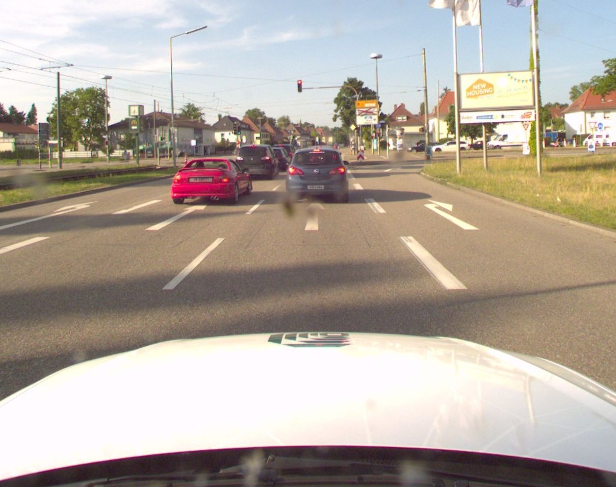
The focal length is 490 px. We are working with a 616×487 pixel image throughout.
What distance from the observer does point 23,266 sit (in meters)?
6.45

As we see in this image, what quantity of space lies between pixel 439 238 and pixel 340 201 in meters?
5.44

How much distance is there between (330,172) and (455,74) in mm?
10683

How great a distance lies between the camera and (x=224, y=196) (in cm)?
1263

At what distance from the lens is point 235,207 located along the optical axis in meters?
12.5

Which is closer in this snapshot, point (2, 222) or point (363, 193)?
point (2, 222)

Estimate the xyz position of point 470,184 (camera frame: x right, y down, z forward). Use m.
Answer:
(5.44, -1.97, 16.58)

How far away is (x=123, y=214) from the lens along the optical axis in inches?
444

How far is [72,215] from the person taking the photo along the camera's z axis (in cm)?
1130

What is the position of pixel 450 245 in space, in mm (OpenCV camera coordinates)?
(2126, 0, 7604)

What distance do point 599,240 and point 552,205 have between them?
366cm

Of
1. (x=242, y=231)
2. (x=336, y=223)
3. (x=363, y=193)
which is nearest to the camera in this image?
(x=242, y=231)

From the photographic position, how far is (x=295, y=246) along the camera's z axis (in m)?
7.59

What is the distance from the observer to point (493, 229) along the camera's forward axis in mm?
8981

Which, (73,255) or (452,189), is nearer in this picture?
(73,255)

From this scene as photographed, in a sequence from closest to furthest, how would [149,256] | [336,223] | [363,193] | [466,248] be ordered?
[149,256] < [466,248] < [336,223] < [363,193]

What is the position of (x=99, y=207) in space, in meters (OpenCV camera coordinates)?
(-5.39, -0.93, 12.77)

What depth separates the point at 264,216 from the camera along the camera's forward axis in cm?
1076

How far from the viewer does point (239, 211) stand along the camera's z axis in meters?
11.7

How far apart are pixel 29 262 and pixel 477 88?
18572mm

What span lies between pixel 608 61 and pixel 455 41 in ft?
148

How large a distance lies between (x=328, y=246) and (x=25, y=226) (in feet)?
20.7

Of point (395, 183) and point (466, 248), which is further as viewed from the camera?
point (395, 183)
